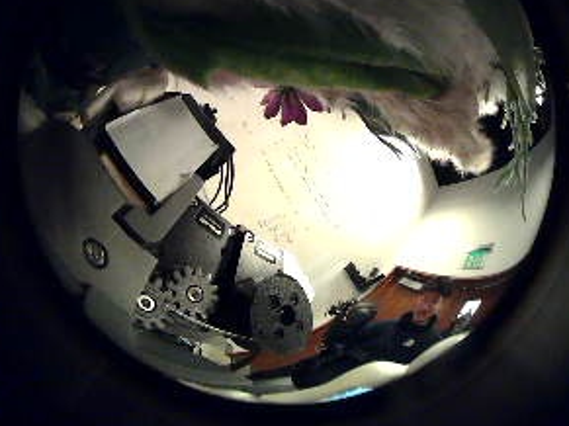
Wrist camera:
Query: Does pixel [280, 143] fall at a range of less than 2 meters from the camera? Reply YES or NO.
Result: YES
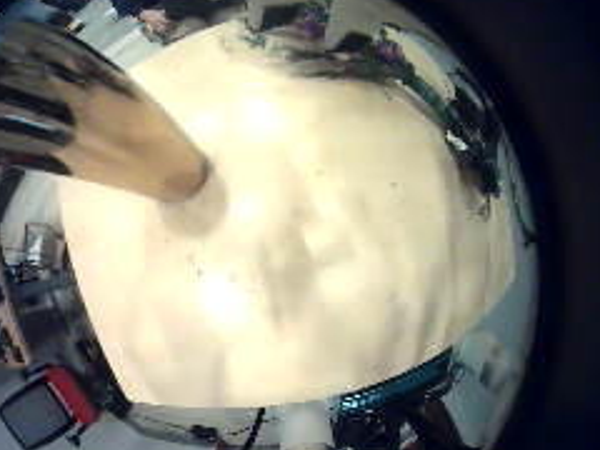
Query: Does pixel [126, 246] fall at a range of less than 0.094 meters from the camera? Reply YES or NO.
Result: NO
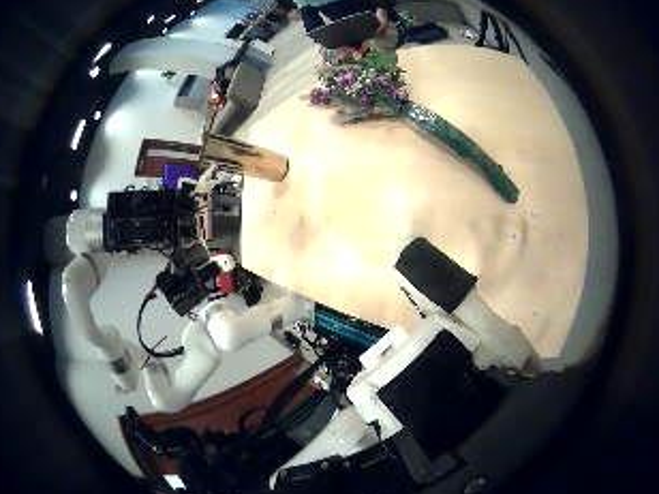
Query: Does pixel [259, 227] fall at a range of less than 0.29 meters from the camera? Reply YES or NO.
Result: NO
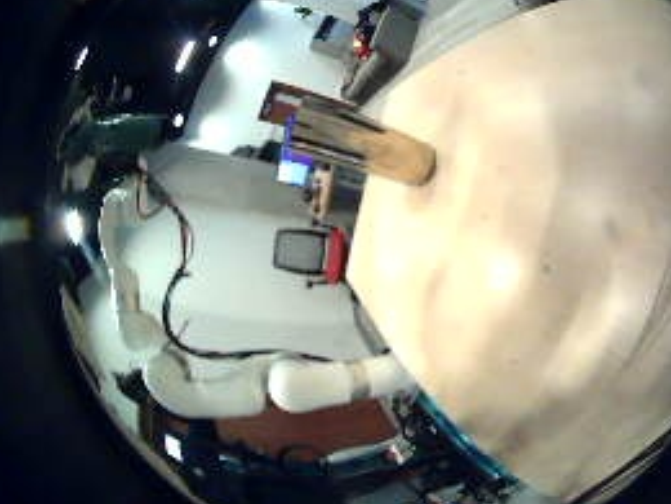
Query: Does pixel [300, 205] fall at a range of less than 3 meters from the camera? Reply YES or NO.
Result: YES
